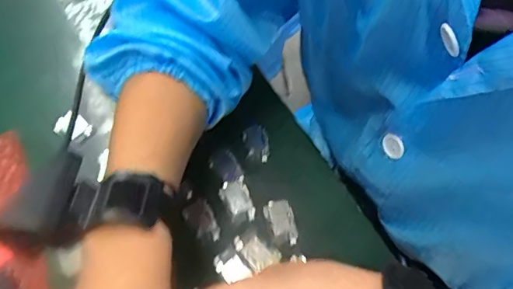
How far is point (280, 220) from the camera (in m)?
0.359
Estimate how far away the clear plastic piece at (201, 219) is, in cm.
36.3
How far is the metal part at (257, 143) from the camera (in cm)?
40.6
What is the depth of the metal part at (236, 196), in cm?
37.5
